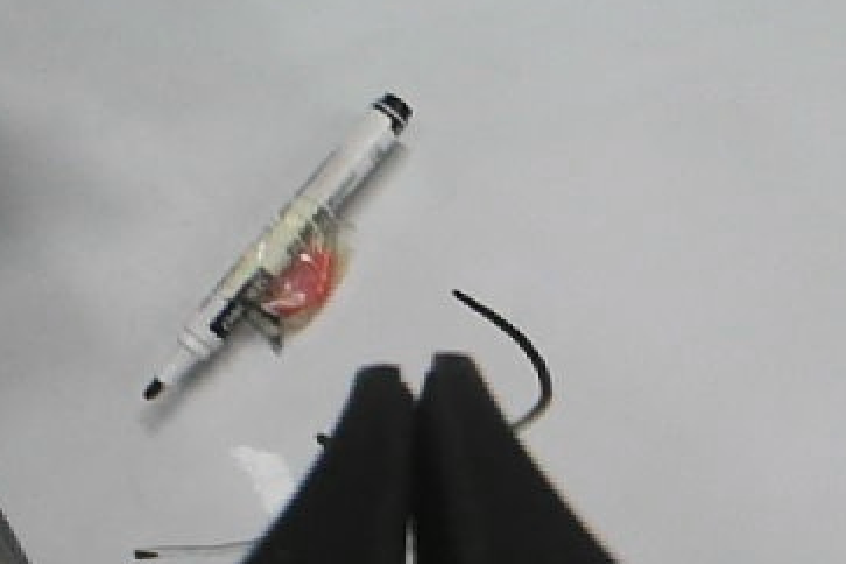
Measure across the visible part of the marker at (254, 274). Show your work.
True size ≈ 13.9 cm
Opposite edges: (148, 397), (403, 102)
Size in pixels = sqrt((403 - 148)^2 + (397 - 102)^2) = 390 px
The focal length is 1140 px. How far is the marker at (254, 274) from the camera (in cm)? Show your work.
Depth = focal length * true size / size in pixels = 1140 * 13.9 / 390 = 40.6 cm
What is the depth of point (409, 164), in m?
0.434
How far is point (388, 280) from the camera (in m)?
0.409
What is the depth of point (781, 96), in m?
0.392
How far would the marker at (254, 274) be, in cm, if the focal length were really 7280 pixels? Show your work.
Depth = focal length * true size / size in pixels = 7280 * 13.9 / 390 = 259.5 cm
